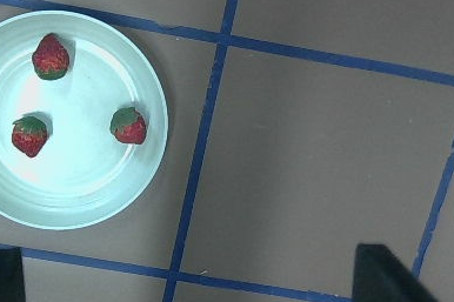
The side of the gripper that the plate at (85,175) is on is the left.
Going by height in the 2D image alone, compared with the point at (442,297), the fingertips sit higher.
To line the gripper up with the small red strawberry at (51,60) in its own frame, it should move 100 mm left and 28 mm up.
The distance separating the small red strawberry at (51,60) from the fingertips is 329 mm.
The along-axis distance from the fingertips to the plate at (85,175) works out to 342 mm.
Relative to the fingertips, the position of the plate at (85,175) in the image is higher.
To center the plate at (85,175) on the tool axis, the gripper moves 78 mm left and 81 mm down.
